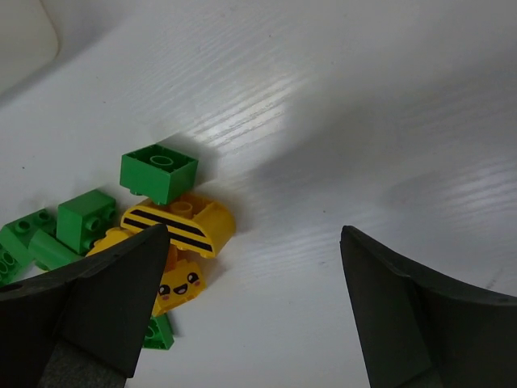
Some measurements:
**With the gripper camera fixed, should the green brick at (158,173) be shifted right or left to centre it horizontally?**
right

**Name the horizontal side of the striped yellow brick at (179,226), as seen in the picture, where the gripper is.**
right

